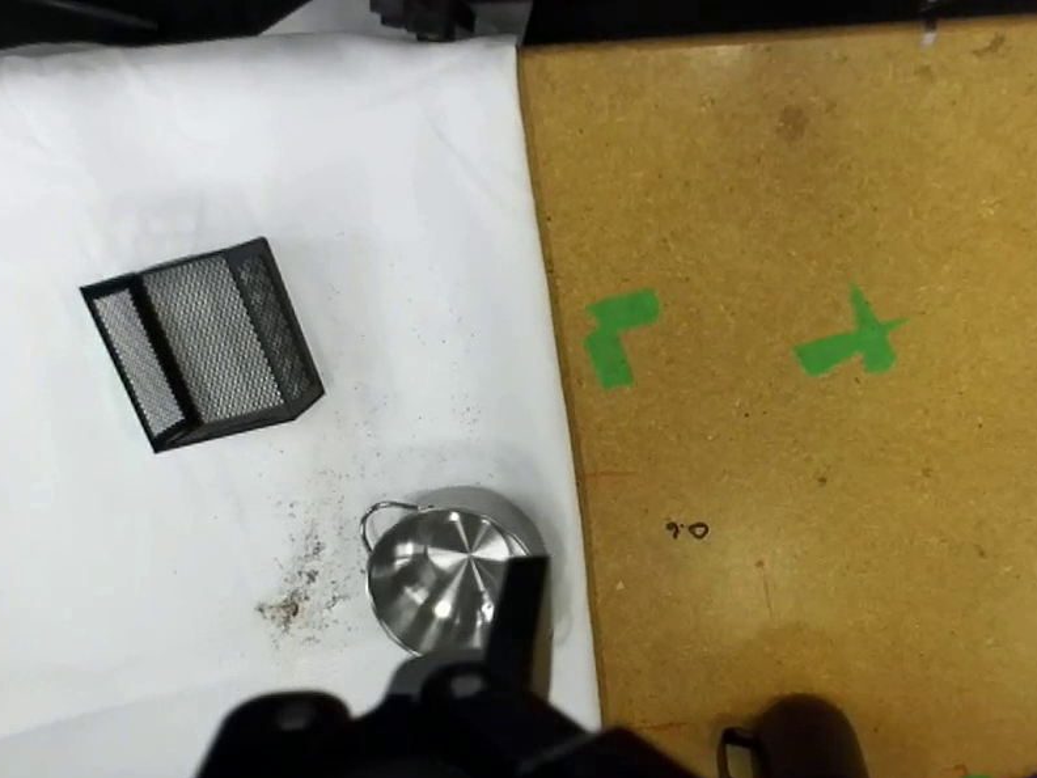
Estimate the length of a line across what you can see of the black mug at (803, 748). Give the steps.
Actual size ≈ 10.5 cm
Opposite edges: (717, 758), (858, 742)
Apparent size = √((858 - 717)² + (758 - 742)²) = 142 px
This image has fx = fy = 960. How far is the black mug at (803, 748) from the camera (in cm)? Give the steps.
Depth = focal length · actual size / apparent size = 960 · 10.5 / 142 = 71.0 cm
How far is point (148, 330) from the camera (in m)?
0.607
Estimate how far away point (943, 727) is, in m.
0.738
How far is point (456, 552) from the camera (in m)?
0.649
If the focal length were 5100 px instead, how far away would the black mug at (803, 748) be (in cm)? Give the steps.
Depth = focal length · actual size / apparent size = 5100 · 10.5 / 142 = 377.1 cm
